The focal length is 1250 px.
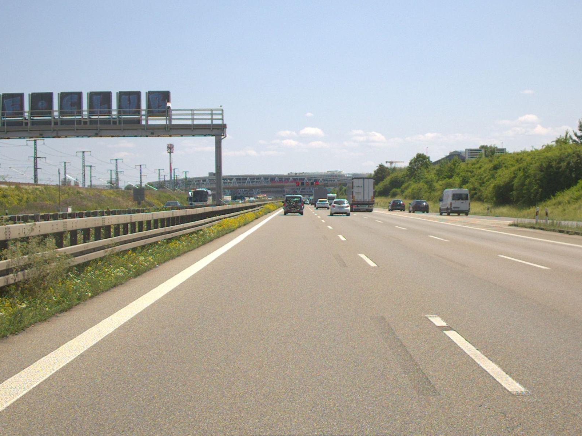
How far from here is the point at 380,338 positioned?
13.6 meters

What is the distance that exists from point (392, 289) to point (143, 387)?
36.1 ft

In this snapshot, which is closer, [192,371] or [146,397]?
[146,397]

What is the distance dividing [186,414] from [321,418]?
0.96 m

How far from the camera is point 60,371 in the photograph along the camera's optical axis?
1079 cm

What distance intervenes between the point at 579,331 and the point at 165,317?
504 centimetres

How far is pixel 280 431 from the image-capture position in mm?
8072

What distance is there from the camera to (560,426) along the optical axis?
27.4 ft

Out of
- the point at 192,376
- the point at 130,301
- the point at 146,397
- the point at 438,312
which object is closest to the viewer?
the point at 146,397

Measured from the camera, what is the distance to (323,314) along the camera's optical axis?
16.2 metres

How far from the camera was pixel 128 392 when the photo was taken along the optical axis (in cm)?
983

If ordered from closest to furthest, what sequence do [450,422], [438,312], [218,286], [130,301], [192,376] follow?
[450,422] → [192,376] → [438,312] → [130,301] → [218,286]

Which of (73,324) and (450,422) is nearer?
(450,422)

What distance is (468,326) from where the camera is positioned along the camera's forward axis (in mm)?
14766

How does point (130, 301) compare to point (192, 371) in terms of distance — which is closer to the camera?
point (192, 371)

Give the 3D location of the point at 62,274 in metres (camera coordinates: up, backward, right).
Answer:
(-0.77, -17.05, -3.11)

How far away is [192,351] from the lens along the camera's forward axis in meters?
12.3

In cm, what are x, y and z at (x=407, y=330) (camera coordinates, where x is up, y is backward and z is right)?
(-128, -1426, 134)

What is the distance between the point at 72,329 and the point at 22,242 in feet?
8.65

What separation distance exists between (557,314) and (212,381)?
7.43 meters

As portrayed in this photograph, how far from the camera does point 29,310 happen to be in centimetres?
1393

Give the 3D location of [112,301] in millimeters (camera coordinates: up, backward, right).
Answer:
(-1193, -18030, -2569)

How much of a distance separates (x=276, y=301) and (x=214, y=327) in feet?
12.7
